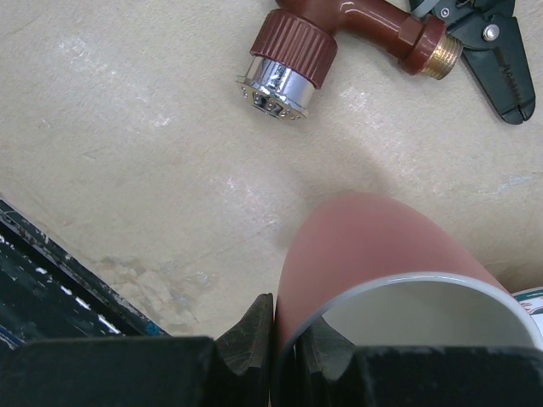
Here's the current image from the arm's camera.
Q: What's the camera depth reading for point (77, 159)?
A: Around 23cm.
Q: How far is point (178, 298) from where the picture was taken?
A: 25cm.
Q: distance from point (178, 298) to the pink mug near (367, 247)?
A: Approximately 18cm.
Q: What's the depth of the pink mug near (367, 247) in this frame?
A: Around 11cm.
